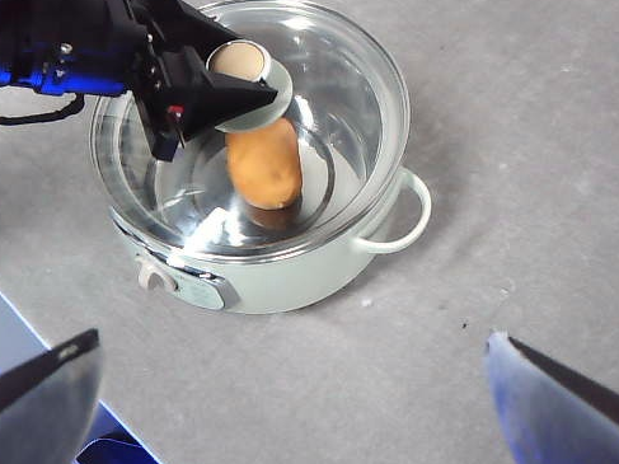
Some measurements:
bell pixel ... not visible
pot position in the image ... (275, 280)
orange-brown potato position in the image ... (263, 164)
